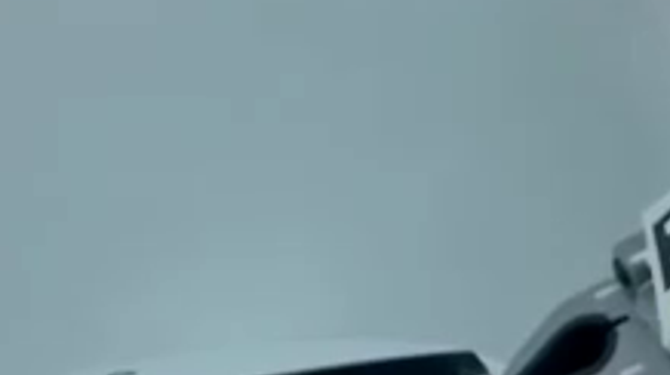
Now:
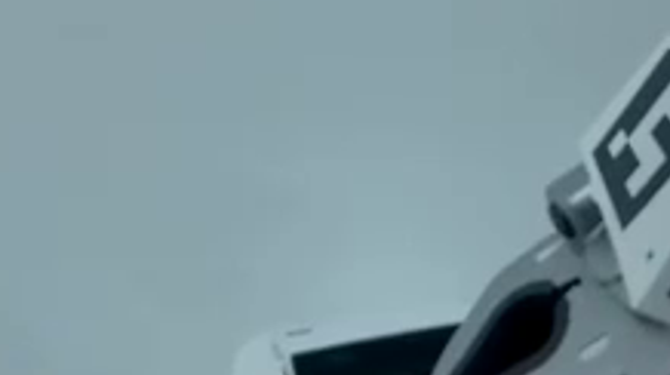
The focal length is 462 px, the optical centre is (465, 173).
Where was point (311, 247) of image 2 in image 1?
[160, 271]
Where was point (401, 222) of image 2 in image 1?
[263, 247]
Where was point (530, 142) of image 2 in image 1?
[412, 166]
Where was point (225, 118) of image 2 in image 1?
[72, 120]
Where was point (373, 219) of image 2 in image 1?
[232, 243]
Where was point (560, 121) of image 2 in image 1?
[447, 145]
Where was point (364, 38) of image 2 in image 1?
[237, 42]
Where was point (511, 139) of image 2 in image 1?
[393, 162]
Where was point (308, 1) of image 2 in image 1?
out of view
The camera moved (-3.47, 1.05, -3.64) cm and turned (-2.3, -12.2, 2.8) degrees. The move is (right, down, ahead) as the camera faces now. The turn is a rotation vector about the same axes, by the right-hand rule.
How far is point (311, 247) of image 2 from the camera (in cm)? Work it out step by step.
In image 1: (160, 271)
Lens distortion: too large to triangulate
Depth ≈ 53.1 cm
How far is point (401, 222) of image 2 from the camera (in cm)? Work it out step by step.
In image 1: (263, 247)
Lens distortion: too large to triangulate
Depth ≈ 59.9 cm
